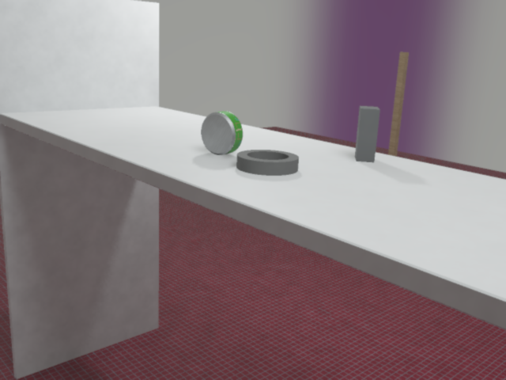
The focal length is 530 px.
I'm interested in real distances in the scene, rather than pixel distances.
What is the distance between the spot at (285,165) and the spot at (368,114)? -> 0.234m
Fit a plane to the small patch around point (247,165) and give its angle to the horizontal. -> 90°
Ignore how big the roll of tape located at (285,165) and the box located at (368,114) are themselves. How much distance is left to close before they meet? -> 0.150m
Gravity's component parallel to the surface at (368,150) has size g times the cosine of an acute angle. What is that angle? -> 0°
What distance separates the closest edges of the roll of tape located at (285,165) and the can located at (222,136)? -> 0.045m
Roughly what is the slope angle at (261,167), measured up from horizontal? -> 90°
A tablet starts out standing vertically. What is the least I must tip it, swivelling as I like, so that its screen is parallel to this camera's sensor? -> 15°
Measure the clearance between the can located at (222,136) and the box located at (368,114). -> 0.228m
